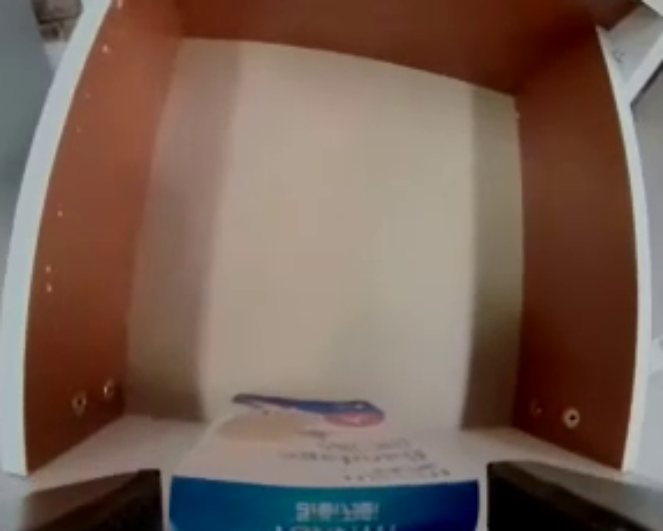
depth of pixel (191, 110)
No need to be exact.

approximately 0.24 meters

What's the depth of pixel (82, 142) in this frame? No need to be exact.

approximately 0.14 meters

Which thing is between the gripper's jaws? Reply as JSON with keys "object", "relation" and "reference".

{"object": "white and blue package", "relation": "between", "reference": "gripper jaws"}

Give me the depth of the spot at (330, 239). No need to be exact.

approximately 0.23 meters

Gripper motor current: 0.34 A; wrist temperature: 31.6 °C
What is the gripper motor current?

The gripper motor current is 0.34 A.

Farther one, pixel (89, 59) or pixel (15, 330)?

pixel (89, 59)

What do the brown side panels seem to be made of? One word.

Wood

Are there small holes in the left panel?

Yes, there are small holes in the left panel.

